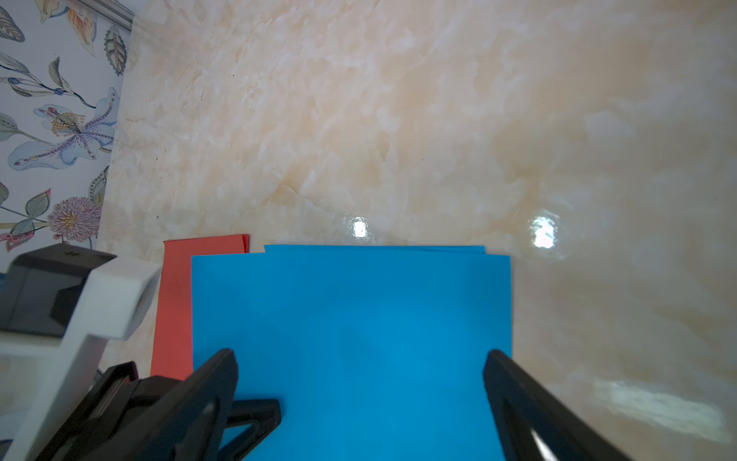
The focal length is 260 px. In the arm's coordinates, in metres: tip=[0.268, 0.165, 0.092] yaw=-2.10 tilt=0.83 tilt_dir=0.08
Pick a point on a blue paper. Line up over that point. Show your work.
Blue paper: pixel (362, 337)
Spot straight below the gripper: (427, 334)
Offset right in the image ~ -0.038 m
Offset up in the image ~ -0.004 m
Image right, in the arm's axes = (cos(yaw), sin(yaw)) = (cos(-2.10), sin(-2.10)) = (-0.505, -0.863)
Image up, in the arm's axes = (-sin(yaw), cos(yaw)) = (0.863, -0.505)
Move = offset right * image right + offset up * image up = -0.038 * (-0.505, -0.863) + (-0.004) * (0.863, -0.505) = (0.016, 0.035) m
New position = tip + move = (0.268, 0.165) + (0.016, 0.035) = (0.284, 0.200) m
Length of the move = sqrt(0.016**2 + 0.035**2) = 0.038 m
Lined up to begin with (within 0.02 m)? 0.038 >= 0.02, so no
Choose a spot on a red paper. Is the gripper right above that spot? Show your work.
Red paper: pixel (172, 335)
Spot straight below the gripper: (427, 334)
Offset right in the image ~ -0.334 m
Offset up in the image ~ -0.040 m
Image right, in the arm's axes = (cos(yaw), sin(yaw)) = (cos(-2.10), sin(-2.10)) = (-0.505, -0.863)
Image up, in the arm's axes = (-sin(yaw), cos(yaw)) = (0.863, -0.505)
Move = offset right * image right + offset up * image up = -0.334 * (-0.505, -0.863) + (-0.040) * (0.863, -0.505) = (0.134, 0.308) m
New position = tip + move = (0.268, 0.165) + (0.134, 0.308) = (0.402, 0.473) m
Length of the move = sqrt(0.134**2 + 0.308**2) = 0.336 m
Lined up (within 0.02 m)? 0.336 >= 0.02, so no
